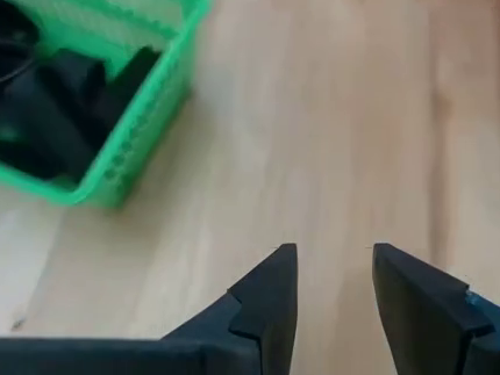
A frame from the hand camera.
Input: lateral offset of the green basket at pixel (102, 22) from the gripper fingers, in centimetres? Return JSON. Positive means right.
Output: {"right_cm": -11.5}
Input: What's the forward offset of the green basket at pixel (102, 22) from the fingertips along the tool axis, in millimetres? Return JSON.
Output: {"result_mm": 120}
